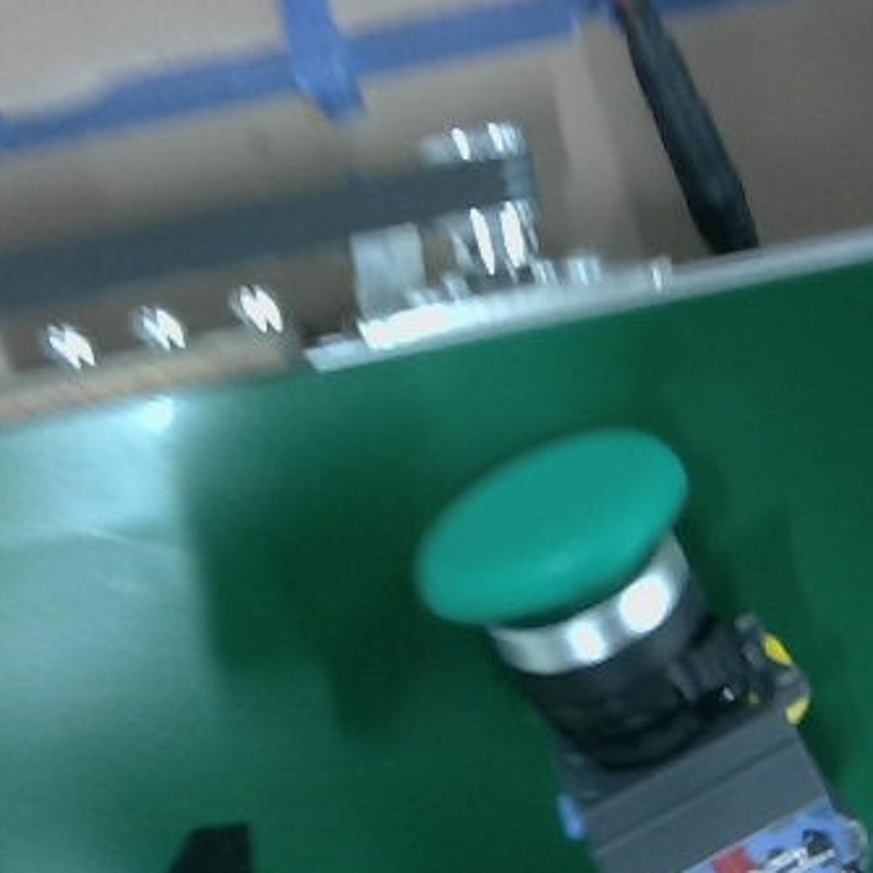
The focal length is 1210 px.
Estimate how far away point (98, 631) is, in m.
0.178
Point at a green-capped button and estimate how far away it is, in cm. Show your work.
Pixel: (560, 526)
Endpoints: (424, 596), (681, 467)
Apparent size = √((681 - 424)² + (596 - 467)²) = 288 px
Actual size ≈ 4.2 cm
Distance from the camera = focal length × actual size / apparent size = 1210 × 4.2 / 288 = 17.6 cm
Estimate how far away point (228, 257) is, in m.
0.186
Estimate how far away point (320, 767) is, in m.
0.184
